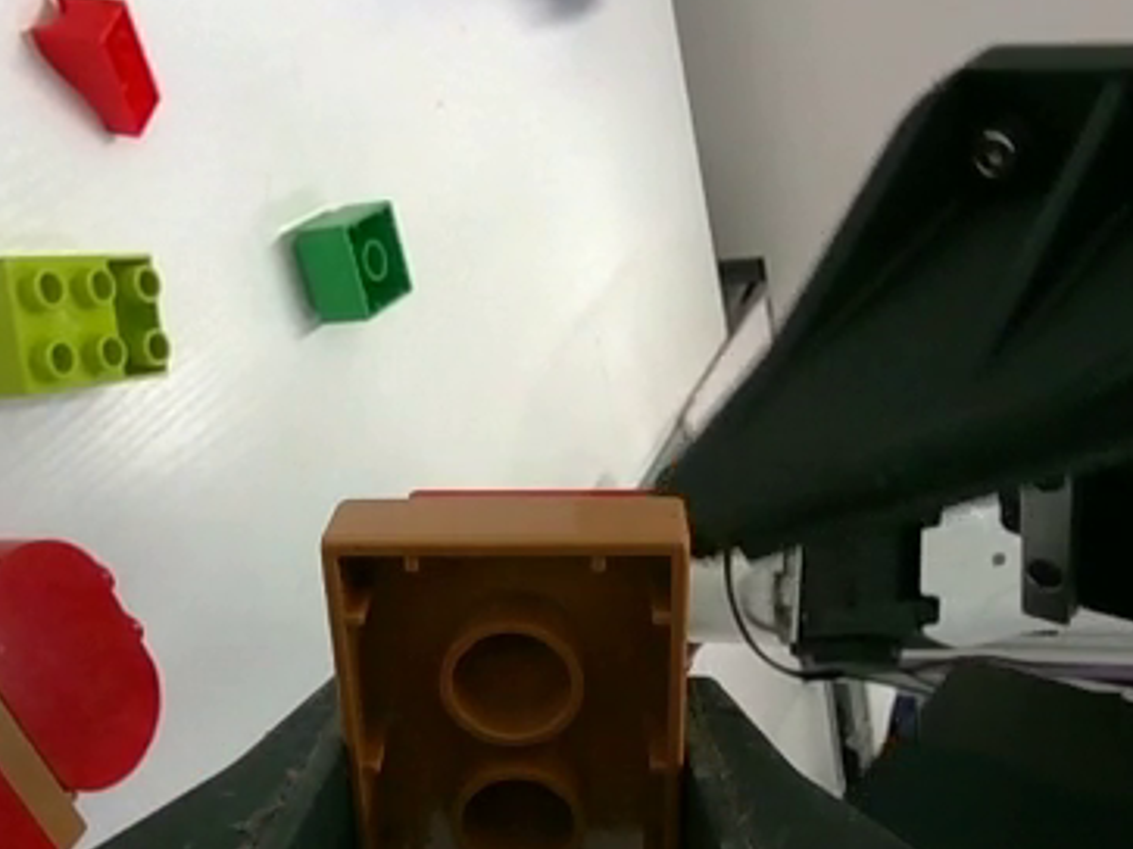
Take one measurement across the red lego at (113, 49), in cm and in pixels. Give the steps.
Real size ≈ 2.1 cm
Endpoints: (74, 85), (136, 29)
Apparent size = √((136 - 74)² + (85 - 29)²) = 84 px
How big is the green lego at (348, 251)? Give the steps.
Real size ≈ 3.4 cm
Endpoints: (338, 210), (364, 316)
Apparent size = √((364 - 338)² + (316 - 210)²) = 109 px
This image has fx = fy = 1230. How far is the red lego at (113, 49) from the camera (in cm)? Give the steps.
Distance from the camera = focal length × real size / apparent size = 1230 × 2.1 / 84 = 30.8 cm
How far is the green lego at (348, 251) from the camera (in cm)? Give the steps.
Distance from the camera = focal length × real size / apparent size = 1230 × 3.4 / 109 = 38.4 cm
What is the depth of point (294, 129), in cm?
39.8
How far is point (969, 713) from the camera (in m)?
0.20
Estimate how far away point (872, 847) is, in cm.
8.9
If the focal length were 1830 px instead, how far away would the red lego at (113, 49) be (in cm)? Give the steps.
Distance from the camera = focal length × real size / apparent size = 1830 × 2.1 / 84 = 45.8 cm
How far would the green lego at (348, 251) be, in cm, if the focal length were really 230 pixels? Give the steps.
Distance from the camera = focal length × real size / apparent size = 230 × 3.4 / 109 = 7.2 cm
